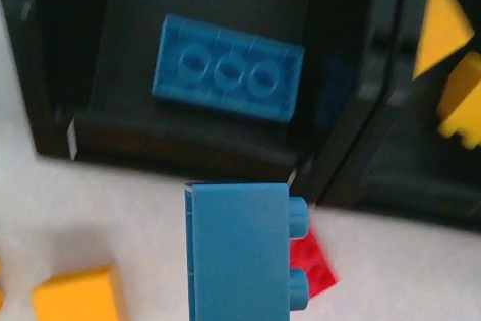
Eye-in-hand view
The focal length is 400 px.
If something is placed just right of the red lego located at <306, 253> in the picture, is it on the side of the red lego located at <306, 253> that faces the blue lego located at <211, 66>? No
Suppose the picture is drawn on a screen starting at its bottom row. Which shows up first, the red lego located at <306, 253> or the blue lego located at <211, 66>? The red lego
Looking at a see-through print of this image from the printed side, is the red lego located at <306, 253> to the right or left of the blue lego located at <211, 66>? Right
